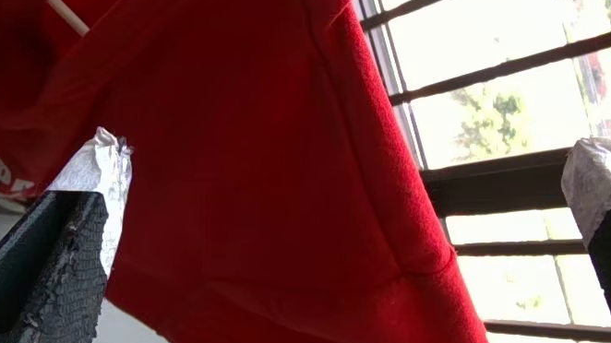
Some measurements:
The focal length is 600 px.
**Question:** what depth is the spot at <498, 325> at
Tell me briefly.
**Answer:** I'd say 91.1 cm.

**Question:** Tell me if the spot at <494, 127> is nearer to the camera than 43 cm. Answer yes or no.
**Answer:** no

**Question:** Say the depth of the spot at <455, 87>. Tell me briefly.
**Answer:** Somewhere near 85.0 cm.

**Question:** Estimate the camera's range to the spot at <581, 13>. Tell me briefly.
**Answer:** About 72.2 cm.

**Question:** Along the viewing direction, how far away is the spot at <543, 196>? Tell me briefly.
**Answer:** That's 81.2 cm.

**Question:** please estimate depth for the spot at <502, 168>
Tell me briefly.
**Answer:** 83.2 cm, roughly.

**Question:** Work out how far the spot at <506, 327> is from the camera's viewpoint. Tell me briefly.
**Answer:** It's roughly 89.7 cm from the lens.

